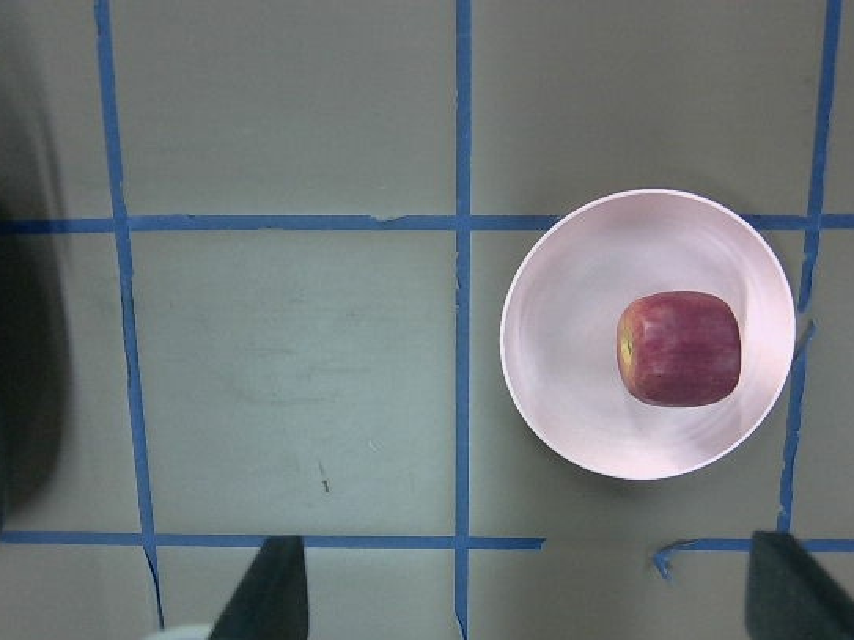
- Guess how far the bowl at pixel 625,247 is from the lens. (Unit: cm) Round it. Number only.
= 50
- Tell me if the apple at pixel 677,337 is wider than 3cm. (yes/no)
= Yes.
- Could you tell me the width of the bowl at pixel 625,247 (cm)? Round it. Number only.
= 19
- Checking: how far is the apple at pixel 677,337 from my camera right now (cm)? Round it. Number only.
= 44
